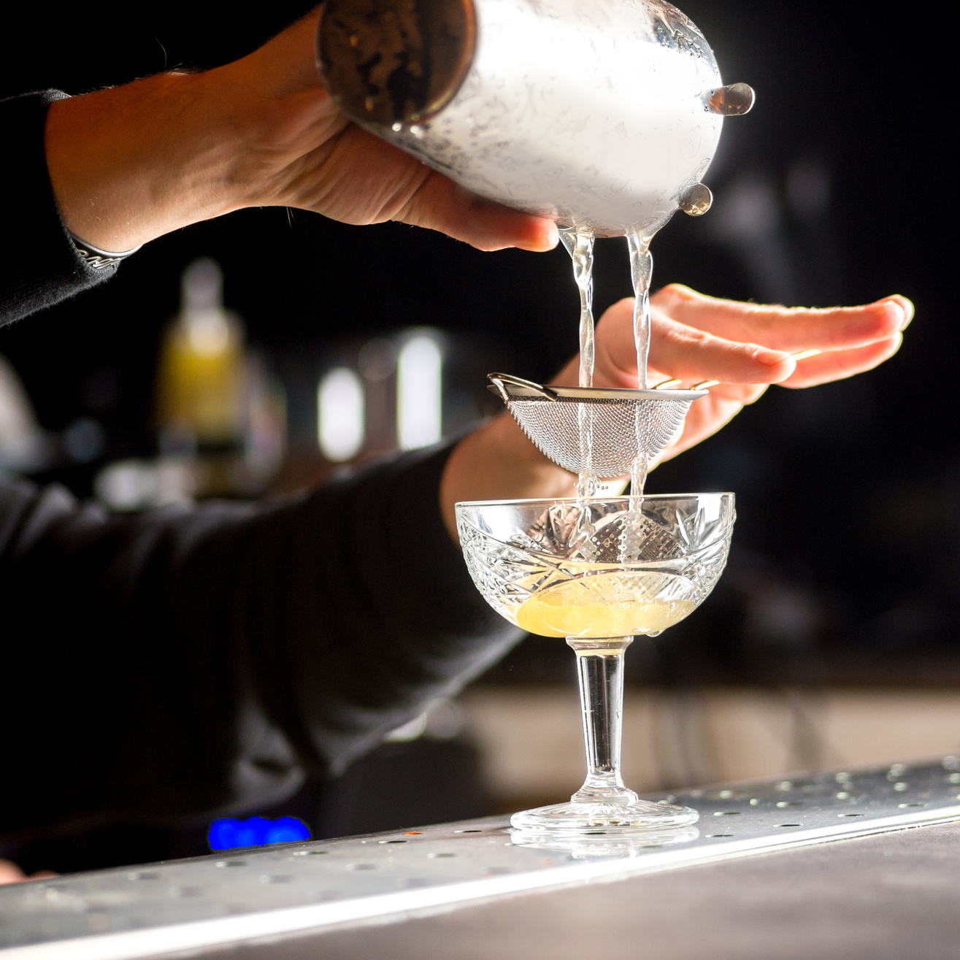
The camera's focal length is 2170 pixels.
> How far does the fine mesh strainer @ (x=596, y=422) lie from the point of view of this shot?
Roughly 87.8 centimeters.
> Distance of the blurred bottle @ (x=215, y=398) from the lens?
It's about 234.2 centimeters away.
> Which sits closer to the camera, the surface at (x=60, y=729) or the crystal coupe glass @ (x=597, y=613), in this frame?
It's the crystal coupe glass @ (x=597, y=613).
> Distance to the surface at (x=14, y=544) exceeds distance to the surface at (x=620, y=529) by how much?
48.2 centimeters.
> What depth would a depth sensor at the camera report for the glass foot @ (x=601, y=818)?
I'd say 83.8 centimeters.
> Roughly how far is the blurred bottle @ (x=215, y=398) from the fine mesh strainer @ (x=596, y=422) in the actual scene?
I'd say 155.5 centimeters.
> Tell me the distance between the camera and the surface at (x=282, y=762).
129.8 centimeters, roughly.
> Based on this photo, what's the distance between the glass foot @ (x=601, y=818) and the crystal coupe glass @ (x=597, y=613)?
roughly 7.9 centimeters
